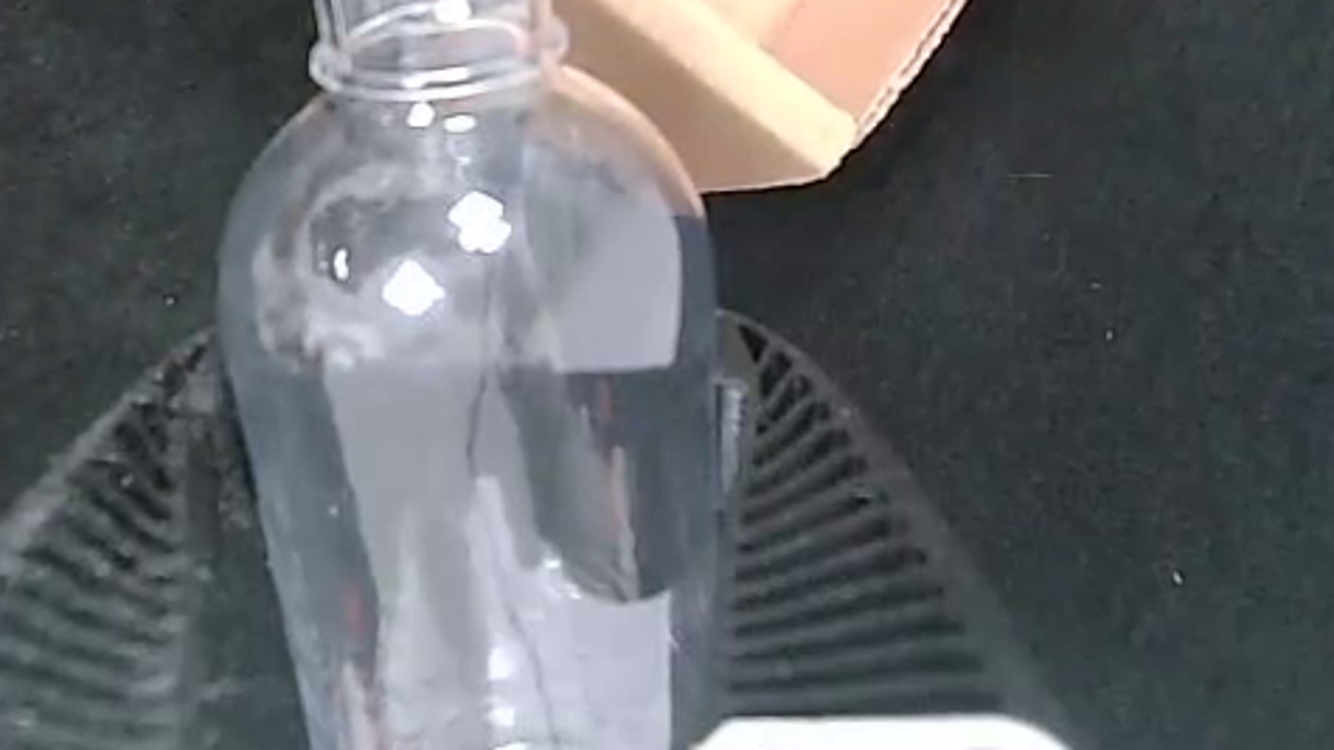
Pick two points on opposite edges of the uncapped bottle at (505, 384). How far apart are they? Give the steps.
Actual size ≈ 4.4 cm
Edge pixels: (231, 384), (720, 384)
Size in the image = 720 − 231 = 489 px
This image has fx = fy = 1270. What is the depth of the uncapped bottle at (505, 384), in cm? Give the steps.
Depth = focal length × actual size / size in the image = 1270 × 4.4 / 489 = 11.4 cm
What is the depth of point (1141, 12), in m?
0.203
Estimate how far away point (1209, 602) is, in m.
0.199
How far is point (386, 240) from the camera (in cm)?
10.6
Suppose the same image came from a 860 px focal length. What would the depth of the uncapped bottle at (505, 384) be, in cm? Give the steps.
Depth = focal length × actual size / size in the image = 860 × 4.4 / 489 = 7.7 cm
